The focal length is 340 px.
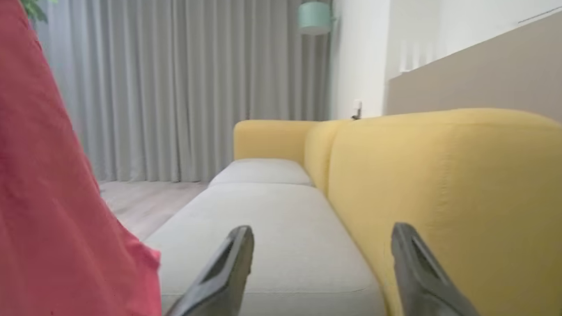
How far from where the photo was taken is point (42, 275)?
0.210 metres

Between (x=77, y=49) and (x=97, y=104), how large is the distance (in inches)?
21.64

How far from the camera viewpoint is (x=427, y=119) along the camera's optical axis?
0.687 m

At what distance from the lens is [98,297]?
227mm

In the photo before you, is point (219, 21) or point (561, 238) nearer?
point (561, 238)

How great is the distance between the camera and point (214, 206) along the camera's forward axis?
3.770 ft

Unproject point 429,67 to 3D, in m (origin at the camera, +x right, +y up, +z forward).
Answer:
(0.573, 0.348, 1.331)

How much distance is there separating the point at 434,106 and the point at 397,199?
0.737m

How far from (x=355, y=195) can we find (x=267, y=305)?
21.13 inches

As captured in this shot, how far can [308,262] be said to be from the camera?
69.2 cm

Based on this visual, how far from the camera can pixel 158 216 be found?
94.09 inches

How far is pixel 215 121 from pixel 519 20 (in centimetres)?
301.8

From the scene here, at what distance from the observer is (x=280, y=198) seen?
1.280 metres

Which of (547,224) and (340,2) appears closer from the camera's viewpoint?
(547,224)

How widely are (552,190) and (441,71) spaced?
31.08 inches

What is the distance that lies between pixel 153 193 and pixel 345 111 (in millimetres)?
1831

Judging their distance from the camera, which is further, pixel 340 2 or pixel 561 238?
pixel 340 2

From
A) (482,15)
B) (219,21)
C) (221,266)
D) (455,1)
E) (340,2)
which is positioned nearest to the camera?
(221,266)

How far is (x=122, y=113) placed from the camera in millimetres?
3760

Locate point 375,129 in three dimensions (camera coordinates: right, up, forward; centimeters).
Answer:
(27.2, 8.4, 99.5)

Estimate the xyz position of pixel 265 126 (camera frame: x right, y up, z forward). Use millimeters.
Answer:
(-127, 267, 3085)

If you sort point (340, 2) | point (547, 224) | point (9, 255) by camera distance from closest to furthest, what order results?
point (9, 255) < point (547, 224) < point (340, 2)

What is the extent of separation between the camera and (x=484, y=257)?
52.8 centimetres
